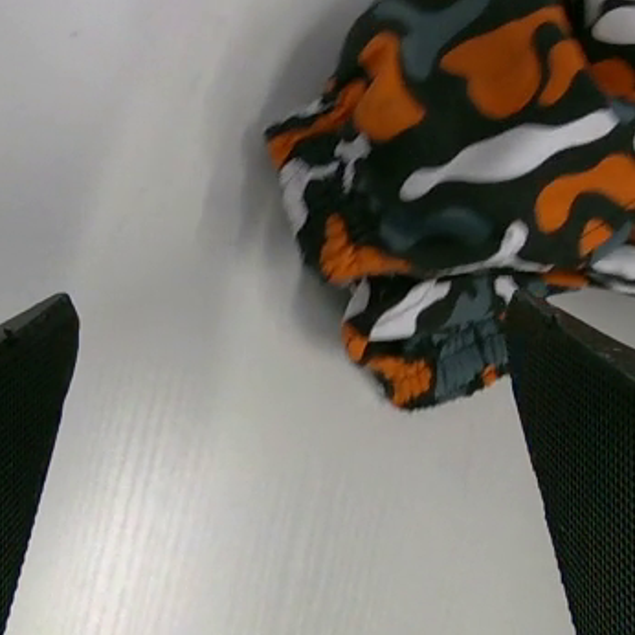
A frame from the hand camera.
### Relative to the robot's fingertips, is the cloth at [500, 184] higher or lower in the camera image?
Higher.

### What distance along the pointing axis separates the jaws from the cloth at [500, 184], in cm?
7.1 cm.

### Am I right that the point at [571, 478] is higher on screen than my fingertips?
No.

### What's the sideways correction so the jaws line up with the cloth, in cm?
6.6 cm right.

